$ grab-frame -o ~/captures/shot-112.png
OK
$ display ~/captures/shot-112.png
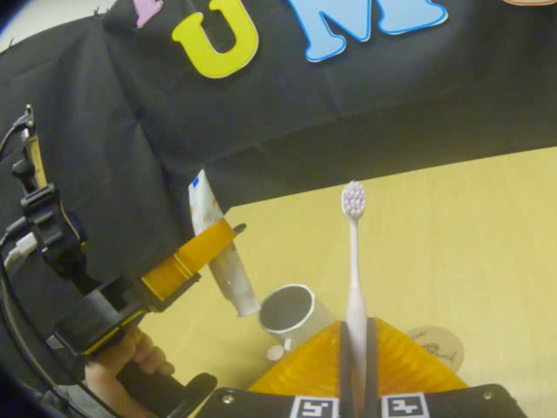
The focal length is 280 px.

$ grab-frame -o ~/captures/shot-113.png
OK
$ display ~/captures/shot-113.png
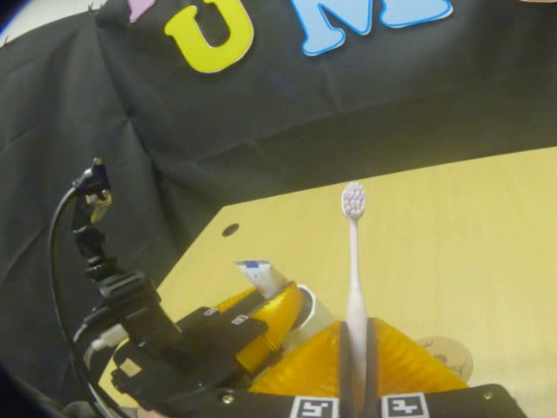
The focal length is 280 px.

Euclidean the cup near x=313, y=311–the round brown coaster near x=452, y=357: 14.4 cm.
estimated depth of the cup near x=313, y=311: 23.5 cm.
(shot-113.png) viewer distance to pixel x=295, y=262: 44.7 cm.
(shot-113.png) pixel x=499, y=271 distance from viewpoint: 23.5 cm.
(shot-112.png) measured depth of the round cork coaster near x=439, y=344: 21.5 cm.
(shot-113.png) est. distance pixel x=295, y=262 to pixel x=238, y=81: 58.0 cm.
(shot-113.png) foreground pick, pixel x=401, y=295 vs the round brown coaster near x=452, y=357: The round brown coaster near x=452, y=357.
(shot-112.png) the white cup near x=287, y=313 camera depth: 29.7 cm.
